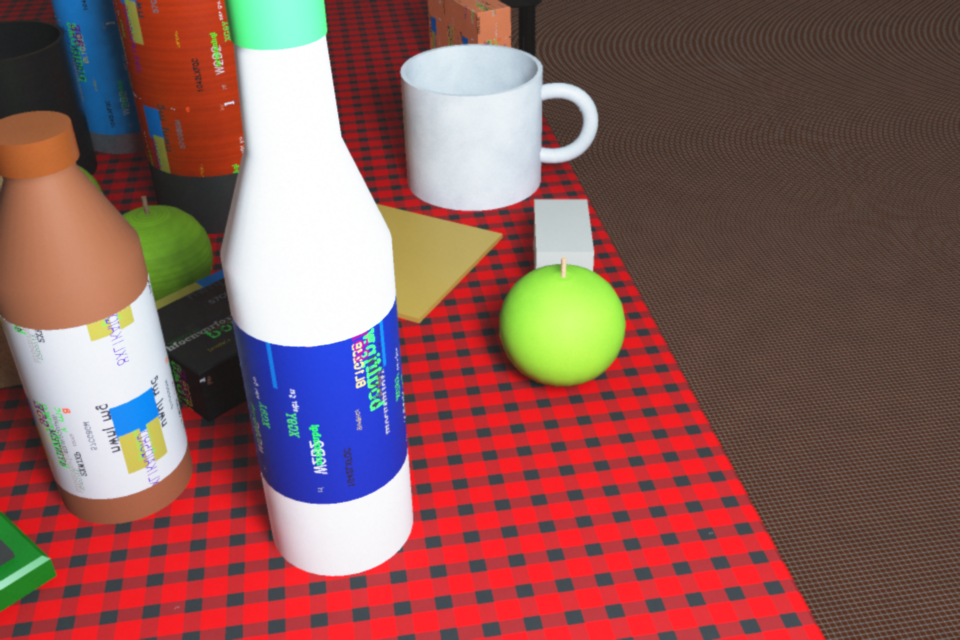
[INFO] the mug at x=481, y=129 range from camera: 0.64 m
[INFO] camera-nearest of the bottle at x=85, y=330 and the surface at x=820, y=466: the bottle at x=85, y=330
[INFO] true distance the surface at x=388, y=613 to the bottle at x=85, y=330: 0.16 m
[INFO] d(the surface at x=183, y=231, the surface at x=183, y=153): 0.08 m
[INFO] closer one (the surface at x=388, y=613, the surface at x=473, y=82): the surface at x=388, y=613
[INFO] d_depth(the surface at x=60, y=13, the surface at x=183, y=231): 0.14 m
